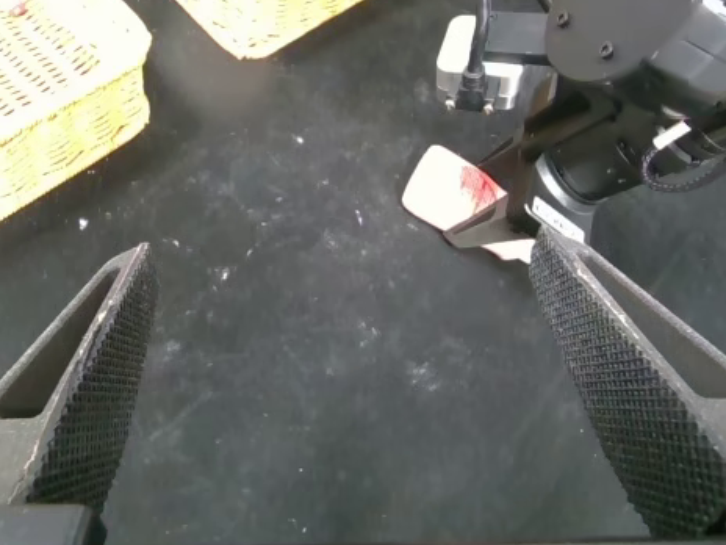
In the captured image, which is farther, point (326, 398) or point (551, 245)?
point (326, 398)

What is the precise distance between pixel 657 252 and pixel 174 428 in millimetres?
395

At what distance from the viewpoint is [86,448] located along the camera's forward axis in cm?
7.5

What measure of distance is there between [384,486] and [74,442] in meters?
0.249

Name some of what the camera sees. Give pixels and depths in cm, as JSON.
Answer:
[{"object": "bottle", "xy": [454, 190], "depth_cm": 37.1}]

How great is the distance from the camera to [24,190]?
0.897ft

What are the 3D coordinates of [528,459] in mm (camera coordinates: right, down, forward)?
(102, 117, 329)

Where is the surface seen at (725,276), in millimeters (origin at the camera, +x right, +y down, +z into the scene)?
(296, 3, 452)

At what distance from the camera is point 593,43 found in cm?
22.4

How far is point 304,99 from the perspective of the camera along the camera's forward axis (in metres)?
0.382

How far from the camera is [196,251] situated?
1.014ft

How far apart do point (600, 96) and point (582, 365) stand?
0.661 ft

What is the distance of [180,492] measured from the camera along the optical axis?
256mm

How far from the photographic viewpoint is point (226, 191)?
13.04 inches

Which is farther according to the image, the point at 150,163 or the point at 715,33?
the point at 150,163

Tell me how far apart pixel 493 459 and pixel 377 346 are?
0.098 meters

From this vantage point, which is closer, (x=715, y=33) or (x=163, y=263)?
(x=715, y=33)

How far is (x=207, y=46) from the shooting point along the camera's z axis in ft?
1.212
